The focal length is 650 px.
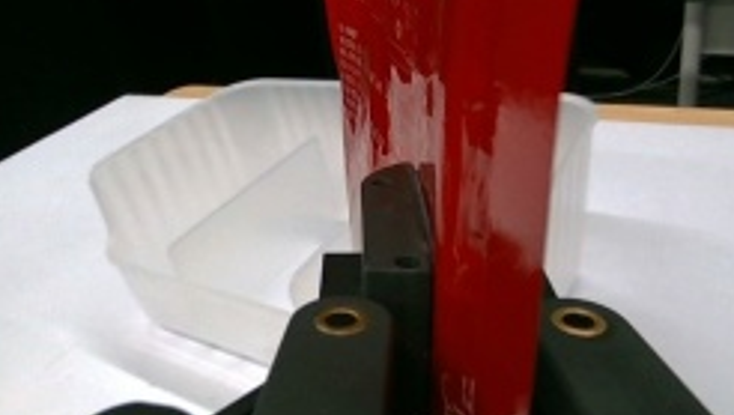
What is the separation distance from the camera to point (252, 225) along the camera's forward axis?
1.149ft

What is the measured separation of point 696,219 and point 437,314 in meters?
0.33

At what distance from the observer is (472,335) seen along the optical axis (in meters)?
0.06

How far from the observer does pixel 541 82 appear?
0.161ft

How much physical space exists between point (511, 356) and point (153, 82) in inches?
60.68

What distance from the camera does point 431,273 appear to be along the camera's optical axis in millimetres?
81

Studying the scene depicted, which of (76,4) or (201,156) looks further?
(76,4)

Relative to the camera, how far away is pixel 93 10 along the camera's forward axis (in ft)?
4.34

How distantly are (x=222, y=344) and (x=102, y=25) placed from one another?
121.5cm

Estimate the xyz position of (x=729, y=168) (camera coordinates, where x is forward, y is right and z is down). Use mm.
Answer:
(389, 218, -24)

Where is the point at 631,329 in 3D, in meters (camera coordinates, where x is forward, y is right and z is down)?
(0.072, 0.029, 0.014)

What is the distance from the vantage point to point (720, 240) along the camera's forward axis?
13.22 inches

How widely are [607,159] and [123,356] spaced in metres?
0.32

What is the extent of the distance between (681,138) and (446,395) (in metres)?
0.42

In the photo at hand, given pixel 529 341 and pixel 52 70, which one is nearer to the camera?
pixel 529 341

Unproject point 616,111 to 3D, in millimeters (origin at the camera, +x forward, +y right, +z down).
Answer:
(510, 197, -76)

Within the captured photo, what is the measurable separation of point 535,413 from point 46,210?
20.74 inches

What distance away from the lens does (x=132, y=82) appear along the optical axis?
1433 millimetres

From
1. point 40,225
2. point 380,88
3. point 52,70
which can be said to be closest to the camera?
point 380,88

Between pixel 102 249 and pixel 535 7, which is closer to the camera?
pixel 535 7

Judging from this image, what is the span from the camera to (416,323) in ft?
0.27

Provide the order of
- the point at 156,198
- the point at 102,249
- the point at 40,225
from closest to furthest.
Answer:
the point at 156,198 < the point at 102,249 < the point at 40,225

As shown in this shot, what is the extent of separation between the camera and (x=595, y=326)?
0.242 feet
